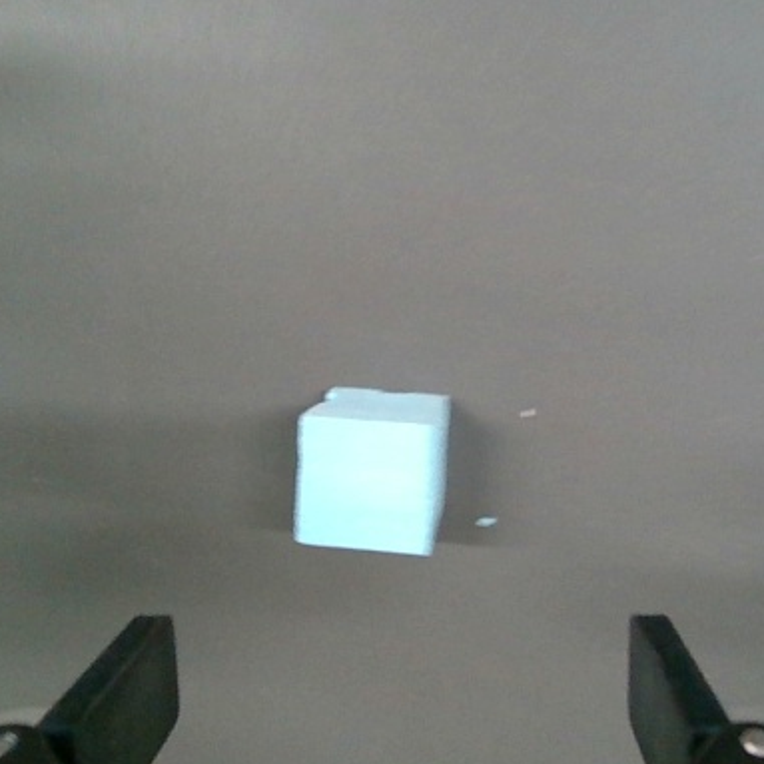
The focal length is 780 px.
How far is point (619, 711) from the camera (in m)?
0.410
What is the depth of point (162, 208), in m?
0.380
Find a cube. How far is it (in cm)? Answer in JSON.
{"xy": [374, 471], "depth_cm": 33.0}
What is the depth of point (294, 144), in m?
0.370
